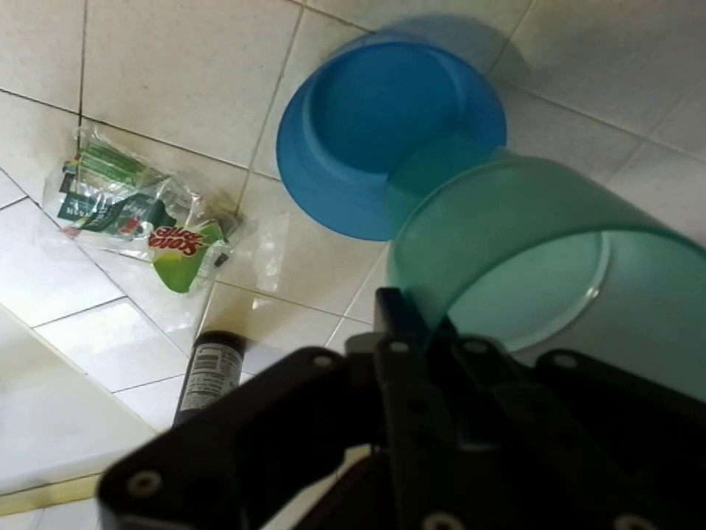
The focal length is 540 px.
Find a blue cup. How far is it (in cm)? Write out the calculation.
Location: (393, 94)
Endpoints: (295, 202), (464, 61)
Span in pixels = √((464 - 295)² + (202 - 61)²) = 220 px
True span ≈ 12.0 cm
Distance = focal length · true span / span in pixels = 540 · 12.0 / 220 = 29.5 cm
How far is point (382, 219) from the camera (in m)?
0.341
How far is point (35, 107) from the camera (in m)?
0.330
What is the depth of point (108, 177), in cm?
35.1
